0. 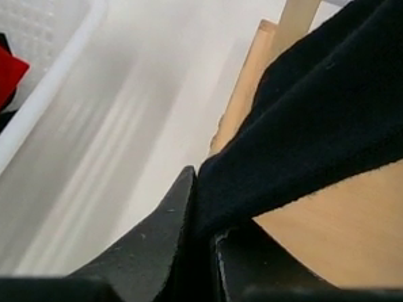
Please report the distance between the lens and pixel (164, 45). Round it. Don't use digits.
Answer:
Twenty inches.
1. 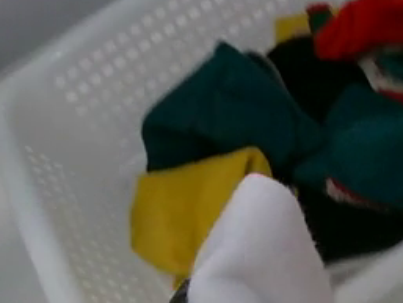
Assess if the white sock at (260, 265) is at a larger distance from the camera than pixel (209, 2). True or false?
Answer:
False.
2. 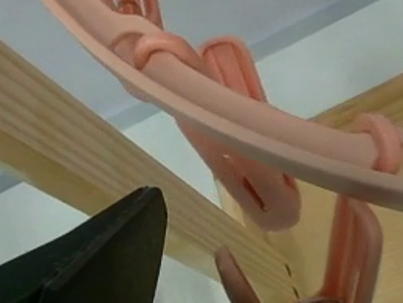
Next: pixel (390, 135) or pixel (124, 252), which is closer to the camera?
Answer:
Pixel (390, 135).
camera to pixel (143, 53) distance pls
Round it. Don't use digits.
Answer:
Four inches.
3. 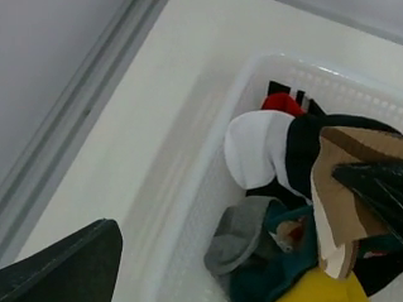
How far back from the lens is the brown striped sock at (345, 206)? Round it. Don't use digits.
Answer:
Fourteen inches.
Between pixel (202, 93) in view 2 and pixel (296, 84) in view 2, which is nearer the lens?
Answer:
Pixel (202, 93) in view 2.
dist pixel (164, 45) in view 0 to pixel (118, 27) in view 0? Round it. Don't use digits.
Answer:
Two inches.
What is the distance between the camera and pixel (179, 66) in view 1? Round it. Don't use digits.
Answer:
Eighteen inches.
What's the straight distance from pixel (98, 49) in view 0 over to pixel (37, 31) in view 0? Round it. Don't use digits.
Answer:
Three inches.
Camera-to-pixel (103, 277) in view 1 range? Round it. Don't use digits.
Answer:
Fourteen inches.
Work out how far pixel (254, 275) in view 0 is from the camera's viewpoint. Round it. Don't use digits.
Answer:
Three inches.
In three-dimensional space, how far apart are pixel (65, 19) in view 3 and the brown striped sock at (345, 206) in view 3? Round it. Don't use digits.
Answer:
Seventeen inches.
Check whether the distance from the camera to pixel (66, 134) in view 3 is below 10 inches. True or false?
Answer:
False.
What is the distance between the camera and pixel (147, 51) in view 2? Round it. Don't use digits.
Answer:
Four inches.
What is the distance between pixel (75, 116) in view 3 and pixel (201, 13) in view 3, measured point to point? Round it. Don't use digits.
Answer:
Nine inches.
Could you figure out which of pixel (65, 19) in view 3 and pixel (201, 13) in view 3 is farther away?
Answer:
Pixel (201, 13) in view 3.
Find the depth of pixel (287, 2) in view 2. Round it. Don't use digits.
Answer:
Twenty-four inches.
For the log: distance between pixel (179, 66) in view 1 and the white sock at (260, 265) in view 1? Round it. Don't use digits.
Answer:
Fourteen inches.
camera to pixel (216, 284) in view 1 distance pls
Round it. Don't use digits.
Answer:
Four inches.
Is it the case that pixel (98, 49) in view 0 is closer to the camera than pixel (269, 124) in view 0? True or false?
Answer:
False.
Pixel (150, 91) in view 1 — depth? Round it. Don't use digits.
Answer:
Eighteen inches.
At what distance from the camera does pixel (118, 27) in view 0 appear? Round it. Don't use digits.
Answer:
Twenty inches.
